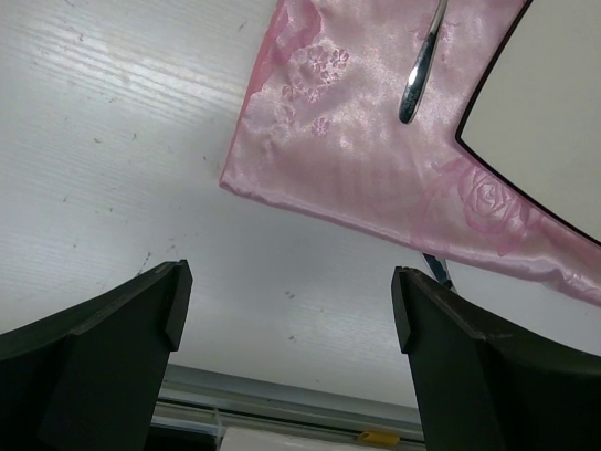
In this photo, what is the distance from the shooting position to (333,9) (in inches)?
12.46

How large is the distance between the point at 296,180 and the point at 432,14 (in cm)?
16.4

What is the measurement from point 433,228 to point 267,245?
14.1cm

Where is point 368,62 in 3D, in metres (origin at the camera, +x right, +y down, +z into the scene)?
(0.052, -0.124, 0.330)

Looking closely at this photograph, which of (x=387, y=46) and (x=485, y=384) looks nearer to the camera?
(x=485, y=384)

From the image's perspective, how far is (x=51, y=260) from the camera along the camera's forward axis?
32.4 centimetres

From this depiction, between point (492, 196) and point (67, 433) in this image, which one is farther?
point (492, 196)

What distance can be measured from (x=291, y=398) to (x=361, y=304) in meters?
0.107

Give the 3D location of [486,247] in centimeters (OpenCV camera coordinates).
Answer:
(16.5, 1.9, 38.1)

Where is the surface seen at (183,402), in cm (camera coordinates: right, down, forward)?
(-10.0, 15.2, 37.2)

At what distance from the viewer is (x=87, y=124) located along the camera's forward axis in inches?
12.11

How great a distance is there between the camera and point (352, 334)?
0.387 metres

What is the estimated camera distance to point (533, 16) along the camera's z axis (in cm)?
34.3

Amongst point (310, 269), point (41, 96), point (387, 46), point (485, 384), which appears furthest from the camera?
point (310, 269)

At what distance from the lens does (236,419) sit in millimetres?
385

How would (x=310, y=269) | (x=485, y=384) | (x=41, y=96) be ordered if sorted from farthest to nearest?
(x=310, y=269) → (x=41, y=96) → (x=485, y=384)

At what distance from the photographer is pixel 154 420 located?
0.363 m

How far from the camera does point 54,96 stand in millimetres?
299

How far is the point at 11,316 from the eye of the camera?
0.328 meters

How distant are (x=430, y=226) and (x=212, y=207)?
7.14 inches

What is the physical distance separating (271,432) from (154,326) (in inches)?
11.98

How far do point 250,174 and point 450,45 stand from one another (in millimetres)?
186

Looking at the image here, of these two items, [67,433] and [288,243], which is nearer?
[67,433]
